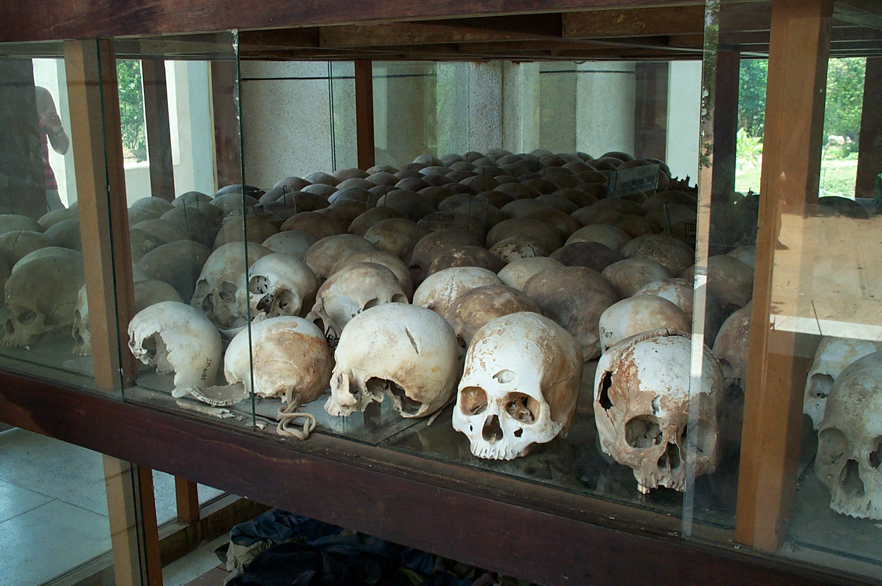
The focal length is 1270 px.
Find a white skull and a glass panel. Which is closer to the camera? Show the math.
White skull: pixel (656, 408), depth ≈ 152.0 cm
Glass panel: pixel (188, 223), depth ≈ 185.5 cm
Compare the depths: 152.0 < 185.5
Answer: white skull
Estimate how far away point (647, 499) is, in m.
1.492
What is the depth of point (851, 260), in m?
1.368
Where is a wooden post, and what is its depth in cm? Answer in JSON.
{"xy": [101, 206], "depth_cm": 184.4}
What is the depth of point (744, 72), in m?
1.354
